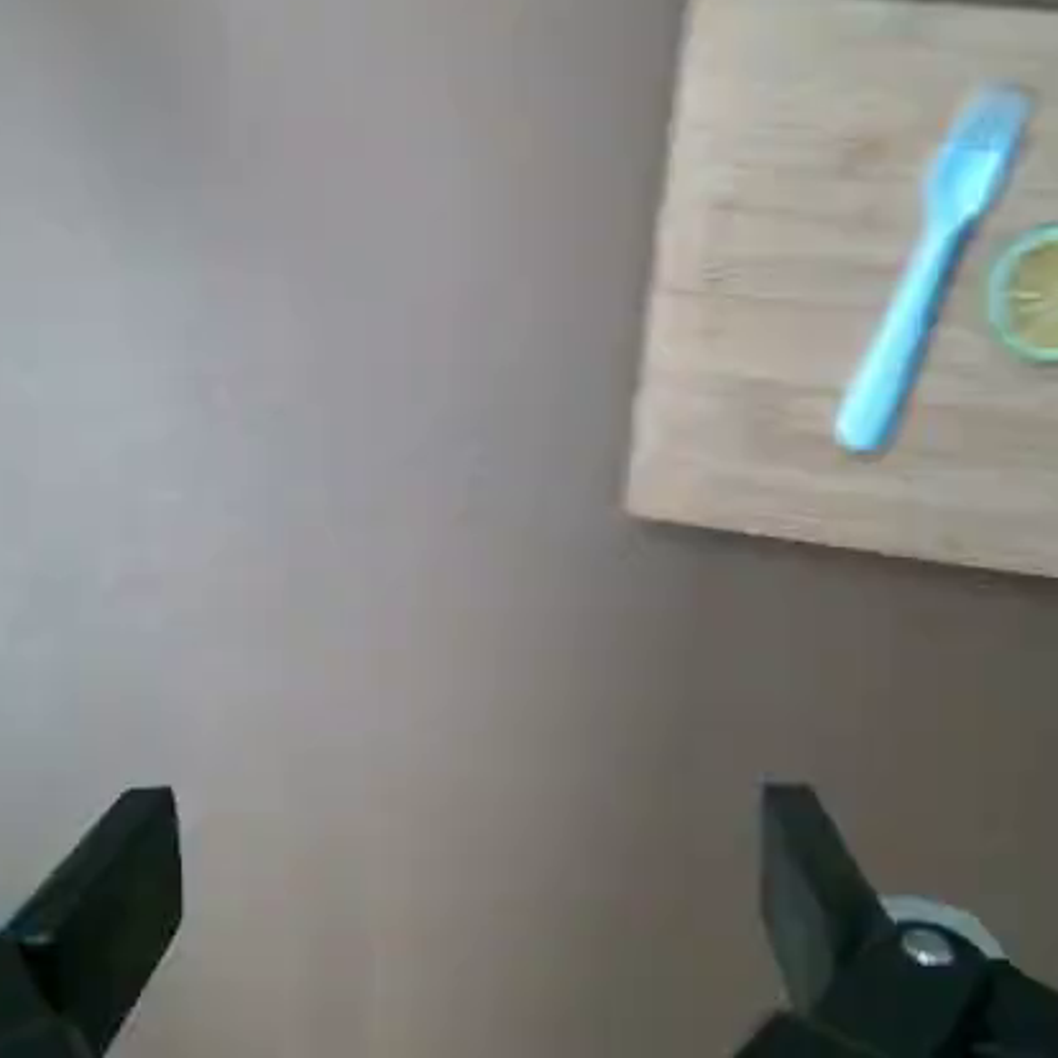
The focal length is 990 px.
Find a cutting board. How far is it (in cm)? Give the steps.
Position in the image: (785, 241)
Edge pixels: (985, 564), (1030, 11)
Apparent size = sqrt((1030 - 985)^2 + (564 - 11)^2) = 555 px
Real size ≈ 24.3 cm
Depth = focal length * real size / apparent size = 990 * 24.3 / 555 = 43.3 cm
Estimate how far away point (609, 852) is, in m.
0.535
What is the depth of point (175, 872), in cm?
13.7
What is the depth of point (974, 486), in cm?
45.5
